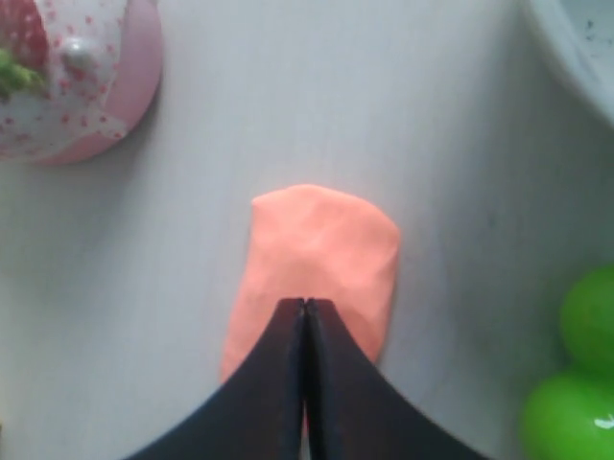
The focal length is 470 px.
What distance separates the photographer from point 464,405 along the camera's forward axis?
131 millimetres

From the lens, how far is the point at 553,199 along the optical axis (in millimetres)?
127

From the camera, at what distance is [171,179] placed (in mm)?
139

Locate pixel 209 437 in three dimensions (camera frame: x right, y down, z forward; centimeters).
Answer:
(-1.2, 3.0, 6.2)

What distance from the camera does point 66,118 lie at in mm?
109

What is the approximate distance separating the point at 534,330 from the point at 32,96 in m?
0.136

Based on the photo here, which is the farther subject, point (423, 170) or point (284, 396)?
point (423, 170)

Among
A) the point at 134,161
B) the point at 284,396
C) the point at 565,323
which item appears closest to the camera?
the point at 284,396

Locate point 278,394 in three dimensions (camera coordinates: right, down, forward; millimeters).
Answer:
(-4, 29, 75)

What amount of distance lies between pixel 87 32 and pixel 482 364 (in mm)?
128

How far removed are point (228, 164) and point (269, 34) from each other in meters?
0.039

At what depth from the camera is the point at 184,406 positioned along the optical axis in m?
0.139

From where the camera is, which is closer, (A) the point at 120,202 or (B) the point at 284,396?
(B) the point at 284,396

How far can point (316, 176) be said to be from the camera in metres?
0.134

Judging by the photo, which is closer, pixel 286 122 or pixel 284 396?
pixel 284 396

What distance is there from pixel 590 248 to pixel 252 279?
0.090 m

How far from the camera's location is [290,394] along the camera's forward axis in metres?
0.076

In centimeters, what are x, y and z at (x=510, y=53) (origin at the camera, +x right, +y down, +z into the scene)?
(5.5, -4.2, 12.8)

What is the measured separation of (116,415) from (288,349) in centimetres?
8.2

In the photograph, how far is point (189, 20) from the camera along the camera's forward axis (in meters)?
0.138

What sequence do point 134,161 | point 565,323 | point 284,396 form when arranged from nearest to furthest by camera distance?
point 284,396 → point 565,323 → point 134,161

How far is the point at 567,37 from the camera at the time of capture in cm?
7.7
